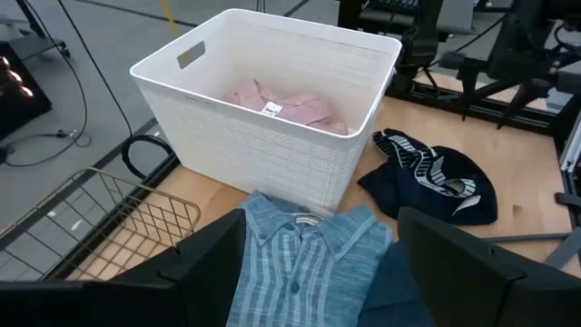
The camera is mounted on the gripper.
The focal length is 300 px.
**Question:** How far should the hand move laterally to line up with the white perforated plastic bin near <252, 150> in mm?
**Answer:** 71 mm to the left

**Question:** How far in front of the tool tip does the small teal cloth near <310, 263> sit along the approach axis, ignoring sideways offset in mm?
**Answer:** 225 mm

**Question:** L/R offset to the dark blue garment near <394, 307> from the tips in mm?
**Answer:** 109 mm to the right

**Question:** How far in front of the tool tip does the dark blue garment near <394, 307> sit along the approach axis, ignoring sideways offset in mm?
**Answer:** 172 mm

**Question:** Along the gripper's forward direction, how far do the fingertips have left to the white perforated plastic bin near <252, 150> in mm?
**Answer:** 325 mm

